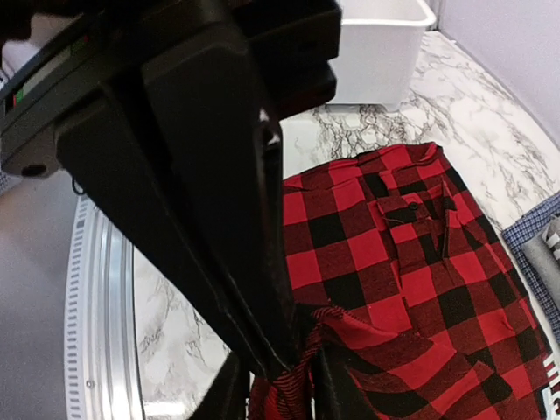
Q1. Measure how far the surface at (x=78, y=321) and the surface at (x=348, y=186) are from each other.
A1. Measured in 3D, the distance from the surface at (x=78, y=321) to the surface at (x=348, y=186) is 40.8 centimeters.

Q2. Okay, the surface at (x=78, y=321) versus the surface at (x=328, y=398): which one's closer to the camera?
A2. When the surface at (x=78, y=321) and the surface at (x=328, y=398) are compared by distance to the camera, the closer is the surface at (x=328, y=398).

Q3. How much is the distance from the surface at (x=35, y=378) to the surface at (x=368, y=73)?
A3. In the real scene, the surface at (x=35, y=378) and the surface at (x=368, y=73) are separated by 65.2 centimeters, point to point.

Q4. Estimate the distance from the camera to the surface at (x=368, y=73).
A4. The camera's distance to the surface at (x=368, y=73) comes out to 37.3 centimeters.

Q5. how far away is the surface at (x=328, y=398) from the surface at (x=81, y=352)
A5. The Euclidean distance from the surface at (x=81, y=352) to the surface at (x=328, y=398) measures 39.0 centimeters.

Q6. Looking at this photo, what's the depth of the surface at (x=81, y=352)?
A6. The distance between the lens and the surface at (x=81, y=352) is 31.4 centimeters.

